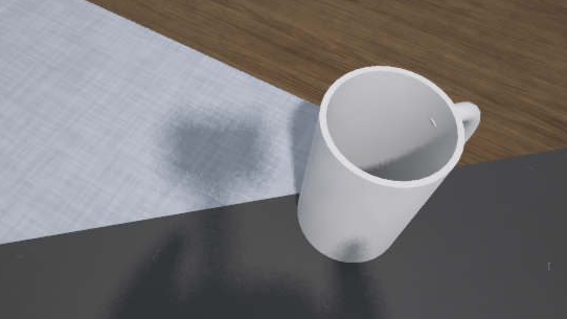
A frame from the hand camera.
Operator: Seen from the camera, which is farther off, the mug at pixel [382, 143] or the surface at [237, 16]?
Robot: The surface at [237, 16] sits farther back.
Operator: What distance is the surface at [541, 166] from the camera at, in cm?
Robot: The surface at [541, 166] sits about 33.1 centimeters away.
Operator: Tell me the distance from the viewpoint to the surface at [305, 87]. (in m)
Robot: 1.438 meters or so.
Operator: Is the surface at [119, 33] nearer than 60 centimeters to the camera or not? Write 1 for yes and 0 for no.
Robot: 1
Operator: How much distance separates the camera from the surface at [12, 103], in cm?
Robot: Maybe 32.8 centimeters.
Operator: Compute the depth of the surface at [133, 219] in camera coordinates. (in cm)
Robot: I'd say 29.2 centimeters.
